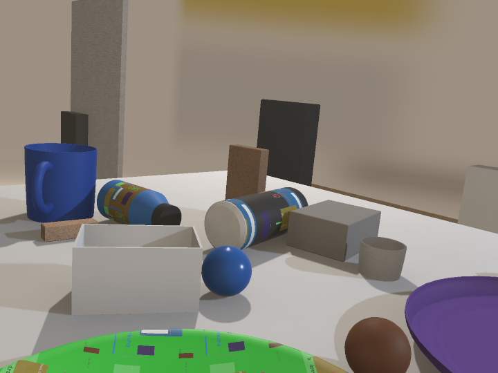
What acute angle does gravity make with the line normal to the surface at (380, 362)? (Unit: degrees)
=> 79°.
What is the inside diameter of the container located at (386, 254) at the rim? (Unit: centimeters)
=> 3.9 cm.
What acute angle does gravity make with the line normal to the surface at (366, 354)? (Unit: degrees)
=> 75°.
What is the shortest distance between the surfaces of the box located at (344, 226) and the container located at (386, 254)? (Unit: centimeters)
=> 1.6 cm.
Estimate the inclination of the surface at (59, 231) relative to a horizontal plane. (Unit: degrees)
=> 90°.
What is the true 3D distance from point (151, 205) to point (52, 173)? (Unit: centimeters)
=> 11.6 cm.
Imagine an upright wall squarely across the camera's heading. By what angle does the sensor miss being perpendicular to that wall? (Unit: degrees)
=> 79°.
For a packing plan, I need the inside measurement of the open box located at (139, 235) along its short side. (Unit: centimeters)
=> 5.1 cm.
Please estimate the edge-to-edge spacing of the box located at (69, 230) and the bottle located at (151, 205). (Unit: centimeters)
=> 2.4 cm.
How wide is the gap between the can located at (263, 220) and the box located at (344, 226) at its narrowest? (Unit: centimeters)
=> 0.4 cm.
